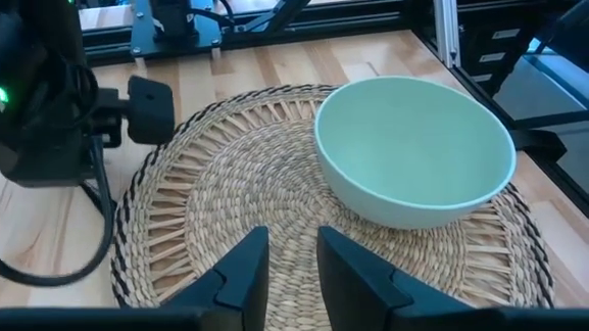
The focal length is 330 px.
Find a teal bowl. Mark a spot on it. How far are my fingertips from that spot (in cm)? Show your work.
Where the fingertips would meet: pixel (295, 244), depth ≈ 11.0 cm
Teal bowl: pixel (418, 153), depth ≈ 31.5 cm
Ahead = object depth − fingertip depth = 31.5 − 11.0 = 20.5 cm
Right of the fingertips ≈ 13.7 cm
Down from the fingertips ≈ -5.0 cm
Total distance = √(ahead² + right² + down²) = √(20.5² + 13.7² + (-5.0)²) = 25.2 cm
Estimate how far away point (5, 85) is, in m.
0.17
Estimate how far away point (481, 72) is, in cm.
59.8
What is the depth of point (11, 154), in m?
0.20
